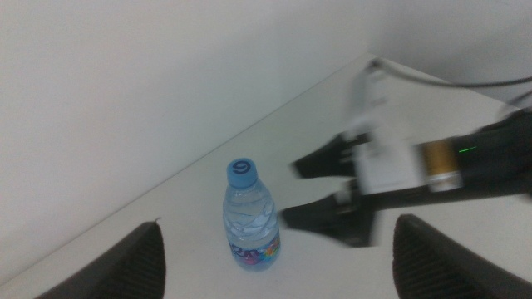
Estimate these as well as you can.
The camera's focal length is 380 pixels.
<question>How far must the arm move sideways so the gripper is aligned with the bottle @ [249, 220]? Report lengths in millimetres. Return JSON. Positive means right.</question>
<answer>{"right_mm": -21}</answer>
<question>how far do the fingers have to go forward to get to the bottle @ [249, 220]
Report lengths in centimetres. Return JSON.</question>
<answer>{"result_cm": 25.4}</answer>
